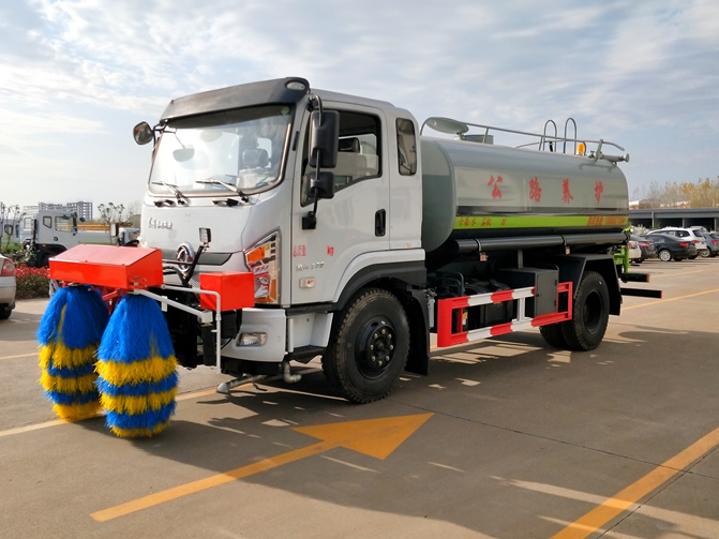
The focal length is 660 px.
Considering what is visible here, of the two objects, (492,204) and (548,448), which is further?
(492,204)

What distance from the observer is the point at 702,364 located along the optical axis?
8482 mm

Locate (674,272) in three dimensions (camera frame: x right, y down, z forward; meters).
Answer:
(11.95, 0.11, 25.35)

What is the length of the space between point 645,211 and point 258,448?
7553 cm

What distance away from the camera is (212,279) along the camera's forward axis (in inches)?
200

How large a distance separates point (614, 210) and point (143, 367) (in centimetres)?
767

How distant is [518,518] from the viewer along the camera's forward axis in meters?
4.02

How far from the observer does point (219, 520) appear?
3.90m

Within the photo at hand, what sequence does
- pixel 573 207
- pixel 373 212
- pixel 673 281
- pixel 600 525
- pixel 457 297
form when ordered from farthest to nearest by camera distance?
1. pixel 673 281
2. pixel 573 207
3. pixel 457 297
4. pixel 373 212
5. pixel 600 525

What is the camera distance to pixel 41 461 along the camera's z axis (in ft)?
15.6

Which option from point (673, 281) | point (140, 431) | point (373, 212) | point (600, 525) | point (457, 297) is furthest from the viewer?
point (673, 281)

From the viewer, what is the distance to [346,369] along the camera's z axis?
600cm

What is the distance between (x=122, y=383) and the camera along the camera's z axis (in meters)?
4.86

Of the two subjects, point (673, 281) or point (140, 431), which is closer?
point (140, 431)

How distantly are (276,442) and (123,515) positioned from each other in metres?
1.55

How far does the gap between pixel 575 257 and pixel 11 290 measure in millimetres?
9106

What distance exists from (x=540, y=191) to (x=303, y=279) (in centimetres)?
414

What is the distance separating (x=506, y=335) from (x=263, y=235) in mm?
6159

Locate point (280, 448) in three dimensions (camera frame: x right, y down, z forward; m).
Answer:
(-0.61, 1.38, 5.15)

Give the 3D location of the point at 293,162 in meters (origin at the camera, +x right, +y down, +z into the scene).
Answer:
(-0.55, -0.89, 5.45)

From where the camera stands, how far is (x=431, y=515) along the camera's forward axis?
4026 mm

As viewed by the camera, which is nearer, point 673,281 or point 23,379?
point 23,379

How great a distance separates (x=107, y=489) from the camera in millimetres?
4307
